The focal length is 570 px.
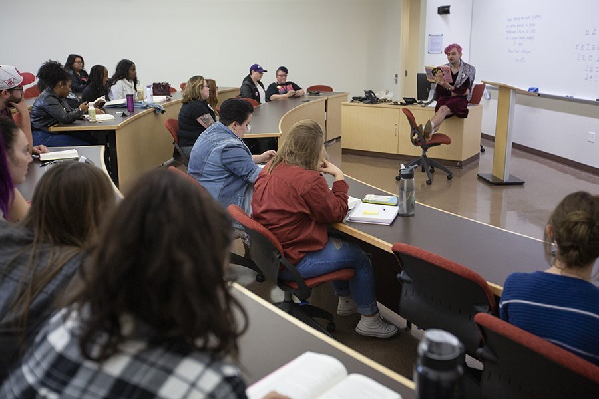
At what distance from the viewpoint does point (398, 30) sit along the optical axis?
1128 centimetres

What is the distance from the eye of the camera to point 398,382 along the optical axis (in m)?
1.48

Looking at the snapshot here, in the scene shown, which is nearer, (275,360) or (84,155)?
(275,360)

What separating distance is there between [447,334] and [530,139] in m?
7.59

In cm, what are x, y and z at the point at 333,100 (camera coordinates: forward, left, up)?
(923, -56, 161)

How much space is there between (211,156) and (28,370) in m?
2.85

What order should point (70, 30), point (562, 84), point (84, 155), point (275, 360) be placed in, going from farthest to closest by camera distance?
1. point (70, 30)
2. point (562, 84)
3. point (84, 155)
4. point (275, 360)

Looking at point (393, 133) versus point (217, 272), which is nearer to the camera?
point (217, 272)

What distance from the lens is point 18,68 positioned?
10633mm

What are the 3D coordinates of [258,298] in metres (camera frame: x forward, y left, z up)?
(1.98, 0.14, -0.35)

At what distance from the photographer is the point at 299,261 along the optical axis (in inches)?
115

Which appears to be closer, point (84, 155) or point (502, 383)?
point (502, 383)

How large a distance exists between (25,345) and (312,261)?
1.77 m

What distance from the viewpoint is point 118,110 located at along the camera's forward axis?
21.4 feet

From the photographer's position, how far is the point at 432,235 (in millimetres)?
2713

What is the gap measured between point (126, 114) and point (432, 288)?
4734mm

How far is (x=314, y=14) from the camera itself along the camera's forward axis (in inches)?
450

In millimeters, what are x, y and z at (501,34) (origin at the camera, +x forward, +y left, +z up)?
(8508, -3031, 2481)

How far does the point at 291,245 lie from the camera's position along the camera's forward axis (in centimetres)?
292

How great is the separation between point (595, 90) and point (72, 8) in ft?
29.6

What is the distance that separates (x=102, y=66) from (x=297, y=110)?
2564 mm

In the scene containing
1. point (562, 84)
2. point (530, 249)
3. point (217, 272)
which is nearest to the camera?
point (217, 272)

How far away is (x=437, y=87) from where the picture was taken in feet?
23.0
